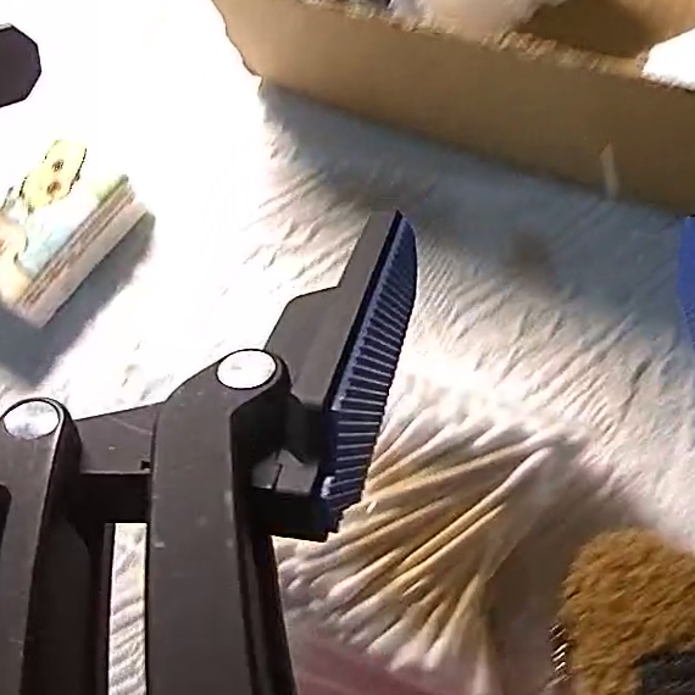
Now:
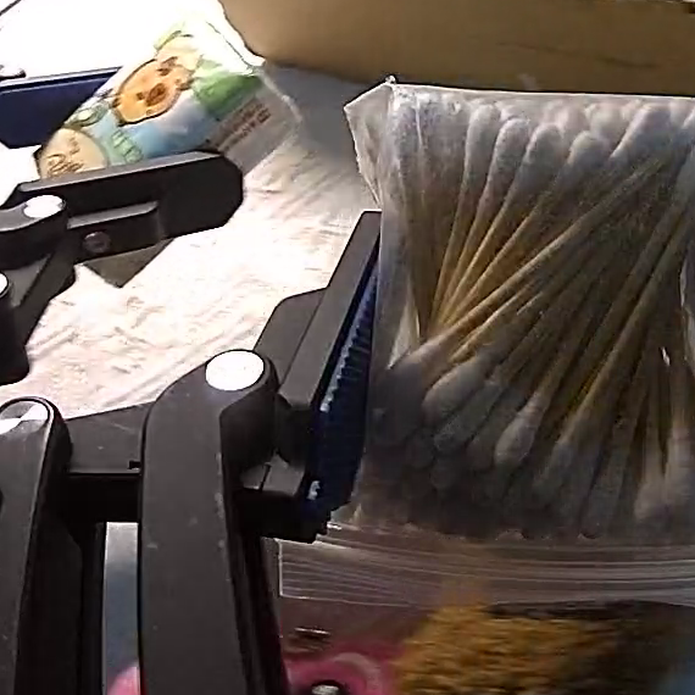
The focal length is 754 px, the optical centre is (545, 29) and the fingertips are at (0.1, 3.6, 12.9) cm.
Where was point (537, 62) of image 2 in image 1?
[619, 144]
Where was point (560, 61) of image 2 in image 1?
[652, 144]
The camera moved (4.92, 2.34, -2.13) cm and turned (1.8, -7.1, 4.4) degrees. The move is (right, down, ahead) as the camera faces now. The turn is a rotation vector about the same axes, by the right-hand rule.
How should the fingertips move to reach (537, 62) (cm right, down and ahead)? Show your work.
In image 1: (619, 144)
Lens distortion: small
Without the rotation = (619, 144) rotated by (-1.8, 7.1, -4.4) degrees = (725, 161)
Shift in x = 725 − 537 = 188 px
Pixels from centre = 725 − 545 = 180 px
Depth = (focal length × move right − pixels from centre × move ahead) / shift = (754 × 4.92 − 180 × (-2.13)) / 188 = (3709.68 − (-383.4)) / 188 = 4093.08 / 188 = 21.8 cm
Right of the camera = (x − centre x) × depth / focal length = (537 − 545) × 21.8 / 754 = -0.2 cm
Down from the camera = (y − centre y) × depth / focal length = (62 − 29) × 21.8 / 754 = 1.0 cm
Offset = (right, down, depth) − fingertips = (-0.2, 1.0, 21.8) − (0.1, 3.6, 12.9) = (-0.3, -2.6, 8.9) cm
Would the fingertips close on that exact spot? no
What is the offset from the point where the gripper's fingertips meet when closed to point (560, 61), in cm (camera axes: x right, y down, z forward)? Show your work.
In image 1: (652, 144)
Lens distortion: small
Without the rotation = (652, 144) rotated by (-1.8, 7.1, -4.4) degrees = (760, 159)
Shift in x = 760 − 560 = 200 px
Pixels from centre = 760 − 545 = 215 px
Depth = (focal length × move right − pixels from centre × move ahead) / shift = (754 × 4.92 − 215 × (-2.13)) / 200 = (3709.68 − (-457.95)) / 200 = 4167.63 / 200 = 20.8 cm
Right of the camera = (x − centre x) × depth / focal length = (560 − 545) × 20.8 / 754 = 0.4 cm
Down from the camera = (y − centre y) × depth / focal length = (61 − 29) × 20.8 / 754 = 0.9 cm
Offset = (right, down, depth) − fingertips = (0.4, 0.9, 20.8) − (0.1, 3.6, 12.9) = (0.3, -2.7, 7.9) cm
Would the fingertips close on that exact spot? no
